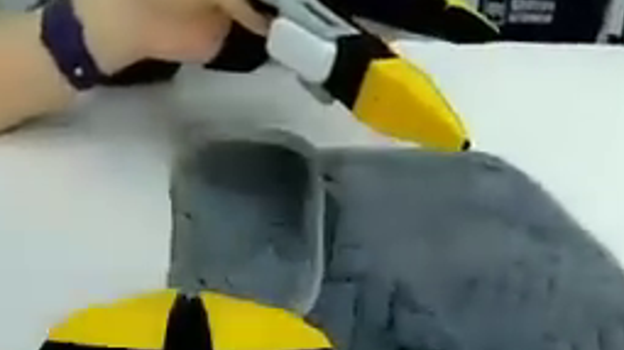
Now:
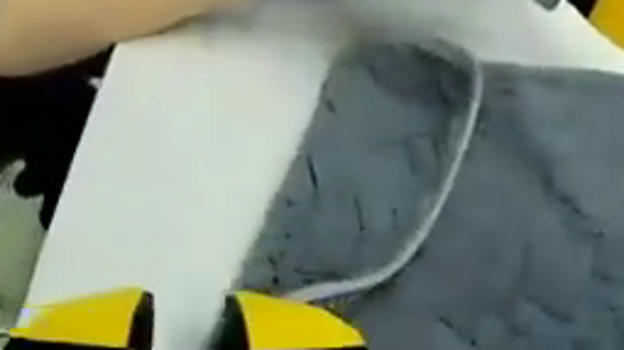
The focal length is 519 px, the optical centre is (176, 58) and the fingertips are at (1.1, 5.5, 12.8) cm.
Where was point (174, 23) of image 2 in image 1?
[15, 125]
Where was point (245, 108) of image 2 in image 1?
[82, 205]
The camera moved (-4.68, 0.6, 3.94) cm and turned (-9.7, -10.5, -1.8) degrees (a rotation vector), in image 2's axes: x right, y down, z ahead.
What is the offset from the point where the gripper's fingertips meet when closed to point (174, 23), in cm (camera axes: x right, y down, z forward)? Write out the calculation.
In image 1: (15, 125)
Lens distortion: too large to triangulate
Estimated depth ≈ 32.6 cm
Right of the camera = (x − centre x) × depth / focal length = (174 − 176) × 32.6 / 519 = -0.1 cm
Down from the camera = (y − centre y) × depth / focal length = (23 − 58) × 32.6 / 519 = -2.2 cm
From the fingertips = (right, down, depth) − fingertips = (-0.1, -2.2, 32.6) − (1.1, 5.5, 12.8) = (-1.2, -7.7, 19.8) cm
Between the fingers? no
